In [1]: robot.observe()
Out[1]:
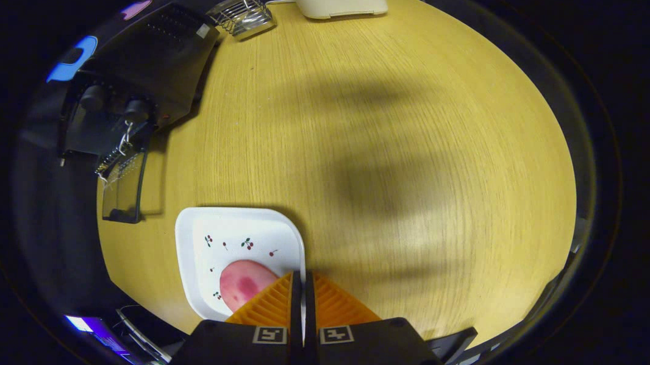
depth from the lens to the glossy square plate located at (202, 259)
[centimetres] around 17.2 cm
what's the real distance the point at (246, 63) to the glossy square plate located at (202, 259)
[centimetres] around 27.3 cm
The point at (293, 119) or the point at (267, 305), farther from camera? the point at (293, 119)
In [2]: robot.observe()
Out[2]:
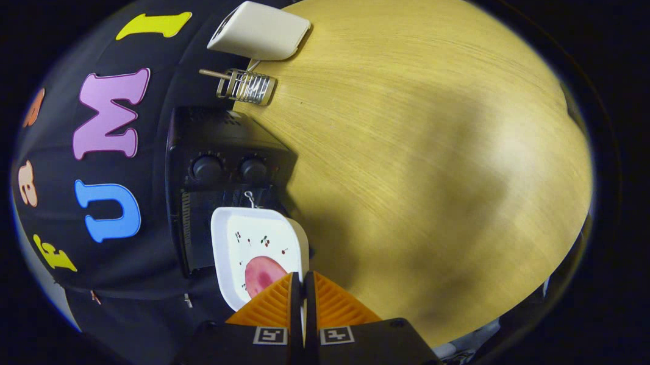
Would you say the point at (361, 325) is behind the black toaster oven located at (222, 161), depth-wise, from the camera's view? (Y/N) N
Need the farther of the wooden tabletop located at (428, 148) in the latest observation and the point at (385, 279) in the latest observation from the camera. the point at (385, 279) in the latest observation
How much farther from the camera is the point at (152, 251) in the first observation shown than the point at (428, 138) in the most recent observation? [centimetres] 4.0 cm
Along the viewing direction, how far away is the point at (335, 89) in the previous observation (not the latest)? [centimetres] around 16.1 cm
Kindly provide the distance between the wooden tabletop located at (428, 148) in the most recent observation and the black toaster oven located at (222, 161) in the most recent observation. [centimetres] around 23.7 cm
